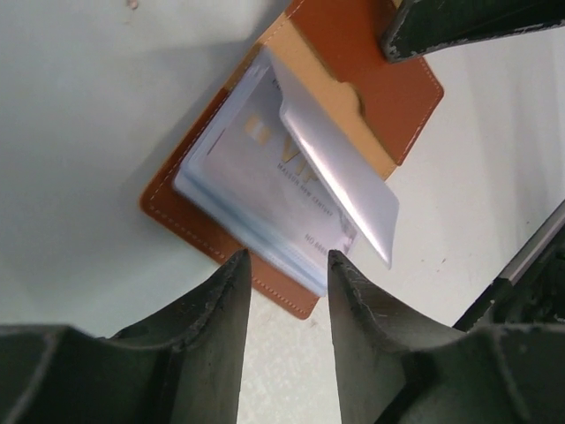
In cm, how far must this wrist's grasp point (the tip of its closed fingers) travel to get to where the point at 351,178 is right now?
4.2

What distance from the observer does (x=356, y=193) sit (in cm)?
15.6

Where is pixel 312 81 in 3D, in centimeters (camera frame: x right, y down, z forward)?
(1.4, -6.0, 17.5)

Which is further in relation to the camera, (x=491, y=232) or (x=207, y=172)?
(x=491, y=232)

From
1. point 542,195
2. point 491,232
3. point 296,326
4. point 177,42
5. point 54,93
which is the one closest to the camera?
point 54,93

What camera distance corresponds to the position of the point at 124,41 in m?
0.13

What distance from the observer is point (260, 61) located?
157mm

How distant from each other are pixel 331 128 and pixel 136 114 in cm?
7.6

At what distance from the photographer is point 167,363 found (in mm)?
50

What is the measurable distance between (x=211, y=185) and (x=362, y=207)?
62 millimetres

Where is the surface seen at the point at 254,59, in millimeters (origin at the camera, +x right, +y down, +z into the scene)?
(-12, -64, 159)

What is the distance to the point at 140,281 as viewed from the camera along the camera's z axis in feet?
0.48

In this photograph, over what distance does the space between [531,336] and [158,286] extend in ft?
0.45

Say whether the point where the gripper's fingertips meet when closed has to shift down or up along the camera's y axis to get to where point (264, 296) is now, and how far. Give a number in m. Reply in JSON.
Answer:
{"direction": "down", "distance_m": 0.021}

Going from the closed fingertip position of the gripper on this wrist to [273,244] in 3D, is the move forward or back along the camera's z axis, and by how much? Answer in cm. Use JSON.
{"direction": "forward", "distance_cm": 1.9}

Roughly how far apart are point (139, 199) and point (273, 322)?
86 millimetres

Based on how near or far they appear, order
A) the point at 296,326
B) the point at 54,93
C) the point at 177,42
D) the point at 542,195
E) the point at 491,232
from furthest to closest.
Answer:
the point at 542,195, the point at 491,232, the point at 296,326, the point at 177,42, the point at 54,93

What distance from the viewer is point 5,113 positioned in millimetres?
117

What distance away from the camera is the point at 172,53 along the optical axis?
0.471 ft

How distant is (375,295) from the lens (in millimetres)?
96

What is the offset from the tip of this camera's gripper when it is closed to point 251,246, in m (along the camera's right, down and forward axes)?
(-0.016, -0.003, 0.018)

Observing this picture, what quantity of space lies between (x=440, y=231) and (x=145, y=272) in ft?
0.64

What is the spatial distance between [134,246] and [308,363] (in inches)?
4.42

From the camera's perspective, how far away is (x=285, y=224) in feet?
0.56

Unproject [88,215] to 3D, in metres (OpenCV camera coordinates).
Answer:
(-0.068, 0.001, 0.133)

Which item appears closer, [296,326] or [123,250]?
[123,250]

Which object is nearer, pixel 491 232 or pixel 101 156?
pixel 101 156
